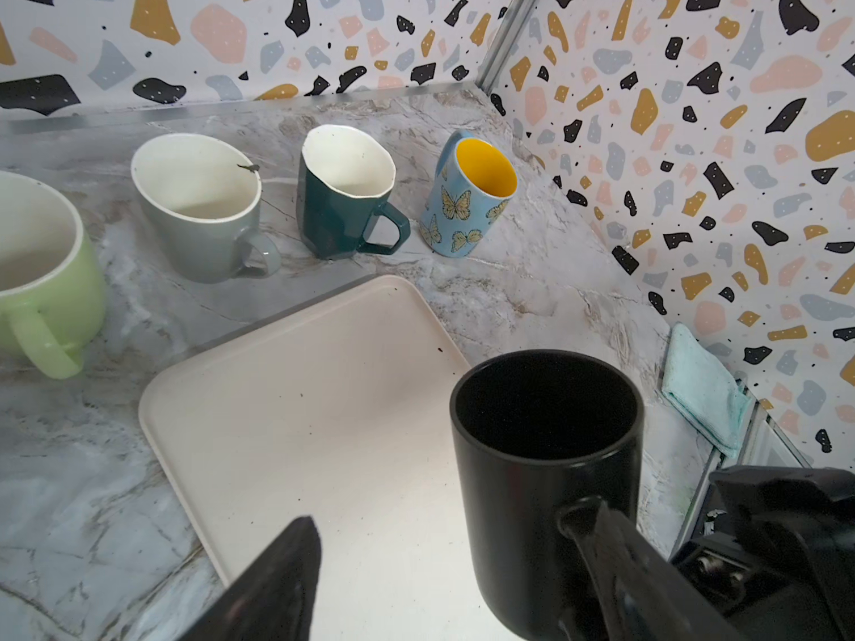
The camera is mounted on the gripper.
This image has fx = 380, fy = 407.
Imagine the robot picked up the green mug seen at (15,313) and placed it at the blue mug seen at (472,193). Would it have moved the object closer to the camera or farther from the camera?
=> farther
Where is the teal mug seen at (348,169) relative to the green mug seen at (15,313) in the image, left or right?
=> right
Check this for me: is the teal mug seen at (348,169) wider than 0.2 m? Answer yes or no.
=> No.
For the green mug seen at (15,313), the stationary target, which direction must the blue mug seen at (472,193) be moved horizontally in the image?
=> left
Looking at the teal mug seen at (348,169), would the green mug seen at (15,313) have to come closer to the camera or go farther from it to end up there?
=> farther
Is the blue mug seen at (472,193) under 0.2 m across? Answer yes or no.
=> Yes.
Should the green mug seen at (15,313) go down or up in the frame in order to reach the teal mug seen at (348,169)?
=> up
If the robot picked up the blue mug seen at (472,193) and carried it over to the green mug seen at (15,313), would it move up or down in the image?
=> down
